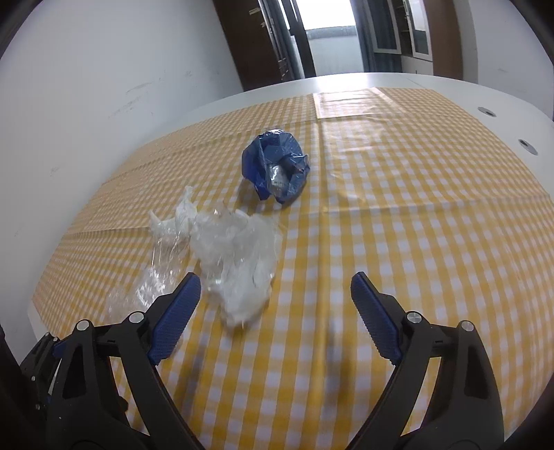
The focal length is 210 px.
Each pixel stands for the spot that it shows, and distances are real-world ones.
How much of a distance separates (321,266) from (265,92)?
790 millimetres

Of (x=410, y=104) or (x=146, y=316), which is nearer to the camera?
(x=146, y=316)

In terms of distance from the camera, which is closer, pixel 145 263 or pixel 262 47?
pixel 145 263

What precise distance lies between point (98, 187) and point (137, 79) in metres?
0.613

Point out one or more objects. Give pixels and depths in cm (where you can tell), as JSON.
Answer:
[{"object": "yellow checked tablecloth", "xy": [416, 225], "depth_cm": 17.7}, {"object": "white table", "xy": [450, 83]}, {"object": "crumpled blue wrapper", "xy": [275, 164], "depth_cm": 24.4}]

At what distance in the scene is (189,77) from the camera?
118.3 cm

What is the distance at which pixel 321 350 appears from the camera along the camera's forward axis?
0.423 ft

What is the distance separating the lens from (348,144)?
309 mm

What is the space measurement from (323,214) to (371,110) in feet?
1.086

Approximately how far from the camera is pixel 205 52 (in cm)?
131.7

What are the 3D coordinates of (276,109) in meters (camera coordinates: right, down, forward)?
(0.002, -0.298, 0.523)

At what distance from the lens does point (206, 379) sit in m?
0.128

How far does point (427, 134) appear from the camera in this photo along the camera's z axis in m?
0.282

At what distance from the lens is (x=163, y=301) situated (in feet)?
0.267

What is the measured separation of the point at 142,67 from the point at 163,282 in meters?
1.218

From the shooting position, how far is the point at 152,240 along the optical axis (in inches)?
10.63

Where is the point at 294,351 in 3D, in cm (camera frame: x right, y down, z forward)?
(1.4, 9.6, 13.4)

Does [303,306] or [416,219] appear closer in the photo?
[303,306]
